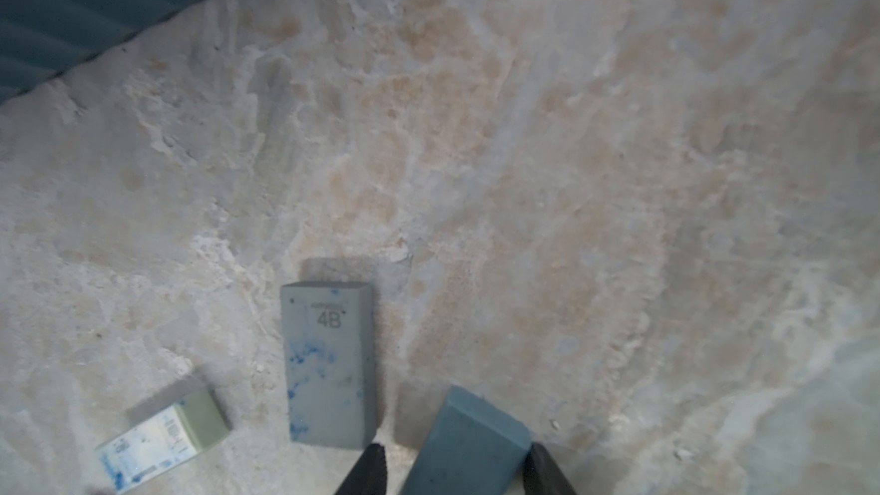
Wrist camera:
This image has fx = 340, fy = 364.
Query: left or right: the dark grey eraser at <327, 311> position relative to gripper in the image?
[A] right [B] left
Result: B
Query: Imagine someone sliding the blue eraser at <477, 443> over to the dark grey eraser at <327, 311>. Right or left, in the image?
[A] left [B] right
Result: A
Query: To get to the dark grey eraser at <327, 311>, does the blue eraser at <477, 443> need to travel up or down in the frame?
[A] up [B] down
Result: A
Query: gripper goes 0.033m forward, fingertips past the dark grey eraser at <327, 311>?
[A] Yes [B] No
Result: A
